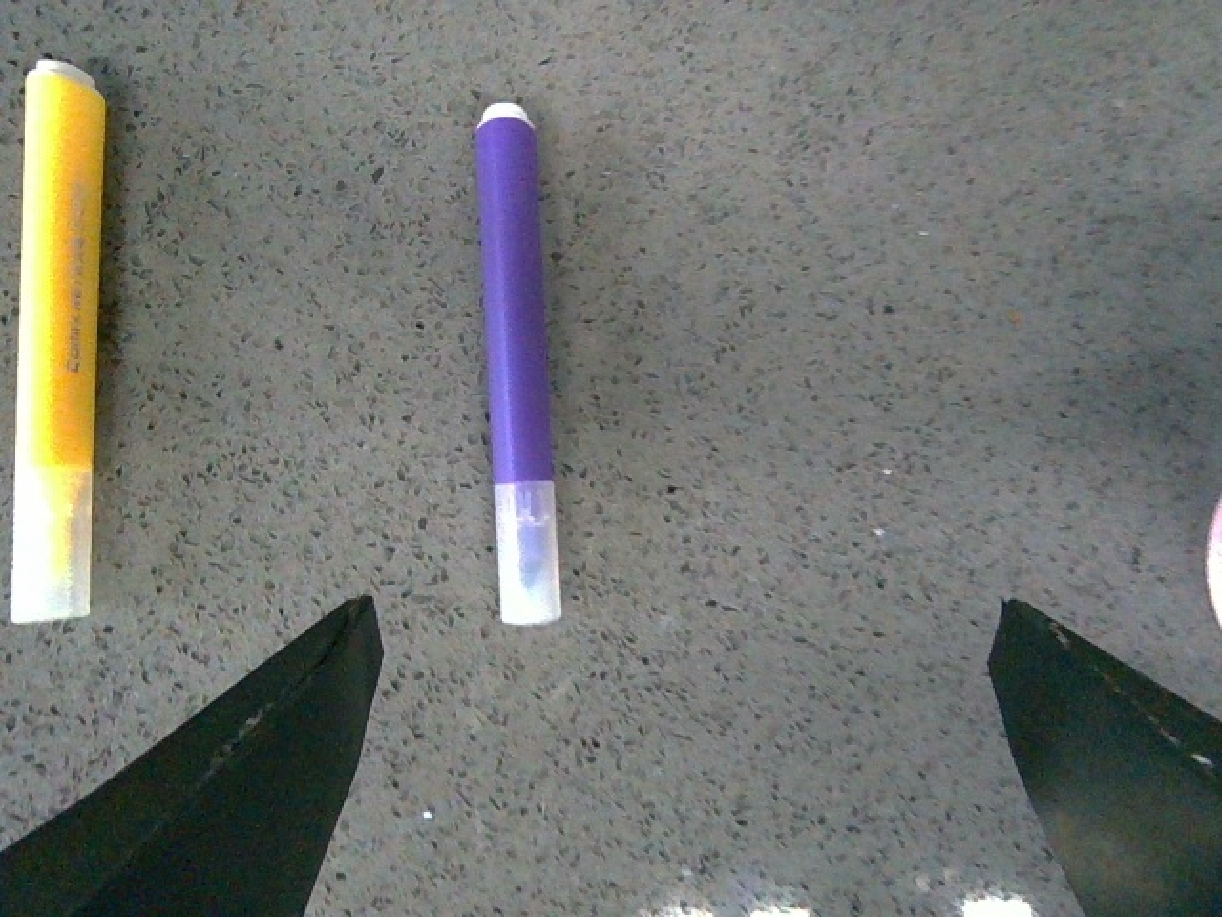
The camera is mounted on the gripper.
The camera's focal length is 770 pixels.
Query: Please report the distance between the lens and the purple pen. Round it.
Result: approximately 19 centimeters
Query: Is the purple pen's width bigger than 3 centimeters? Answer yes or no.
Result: no
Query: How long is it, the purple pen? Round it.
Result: approximately 13 centimeters
